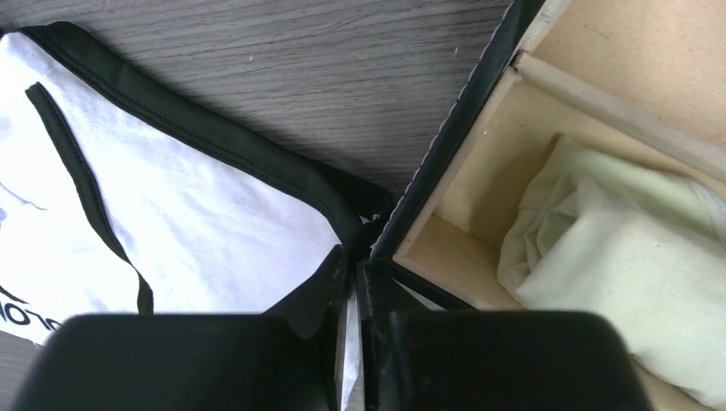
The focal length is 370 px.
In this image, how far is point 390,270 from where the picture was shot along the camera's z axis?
107 millimetres

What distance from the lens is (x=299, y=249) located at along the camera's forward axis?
0.541ft

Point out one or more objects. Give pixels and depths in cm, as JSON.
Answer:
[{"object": "pale green cloth", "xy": [616, 257], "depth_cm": 8.5}, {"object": "box wall", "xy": [445, 145], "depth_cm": 9.2}]

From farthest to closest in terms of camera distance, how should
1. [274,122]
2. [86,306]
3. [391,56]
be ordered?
[86,306]
[274,122]
[391,56]

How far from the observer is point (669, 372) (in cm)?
9.6

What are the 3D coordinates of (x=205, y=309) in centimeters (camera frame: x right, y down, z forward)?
(-7.8, 5.0, 18.6)

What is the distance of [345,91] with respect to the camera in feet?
0.467

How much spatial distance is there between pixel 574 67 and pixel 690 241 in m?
0.060

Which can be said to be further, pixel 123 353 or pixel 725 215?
pixel 725 215

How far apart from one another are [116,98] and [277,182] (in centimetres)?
8.0

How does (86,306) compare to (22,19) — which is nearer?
(22,19)

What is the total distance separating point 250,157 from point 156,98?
5.0 centimetres

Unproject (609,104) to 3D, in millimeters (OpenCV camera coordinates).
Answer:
(52, -22, 75)

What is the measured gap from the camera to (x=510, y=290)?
107 millimetres

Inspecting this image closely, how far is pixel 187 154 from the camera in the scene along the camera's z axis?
0.160m

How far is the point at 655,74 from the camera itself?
10.9 centimetres

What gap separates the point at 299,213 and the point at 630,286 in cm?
11.6

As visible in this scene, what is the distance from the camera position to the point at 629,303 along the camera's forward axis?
0.283 feet
